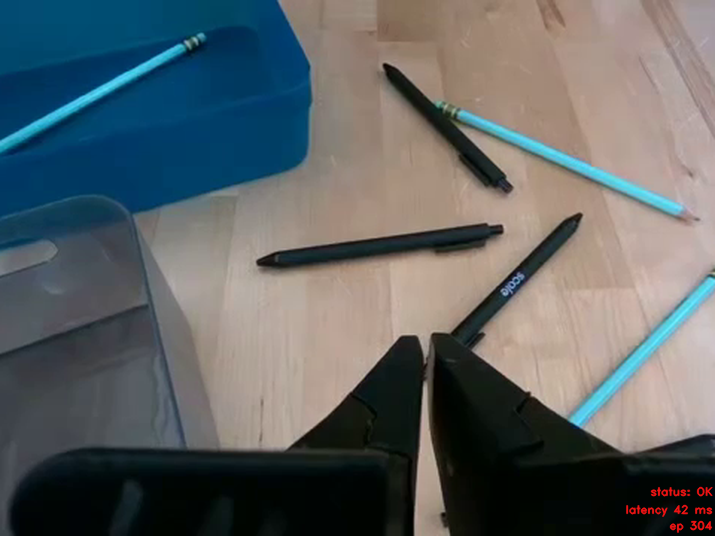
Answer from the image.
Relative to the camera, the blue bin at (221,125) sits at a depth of twenty-seven centimetres.
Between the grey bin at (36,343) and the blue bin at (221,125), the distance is fifteen centimetres.
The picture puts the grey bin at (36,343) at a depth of twenty-six centimetres.
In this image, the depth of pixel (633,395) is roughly twenty-four centimetres.
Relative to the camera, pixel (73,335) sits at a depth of twenty-six centimetres.
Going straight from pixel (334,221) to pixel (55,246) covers fourteen centimetres.
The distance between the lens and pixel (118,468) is three centimetres.
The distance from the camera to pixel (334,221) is thirty centimetres.
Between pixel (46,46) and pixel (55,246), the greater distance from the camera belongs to pixel (46,46).
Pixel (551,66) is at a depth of thirty-seven centimetres.
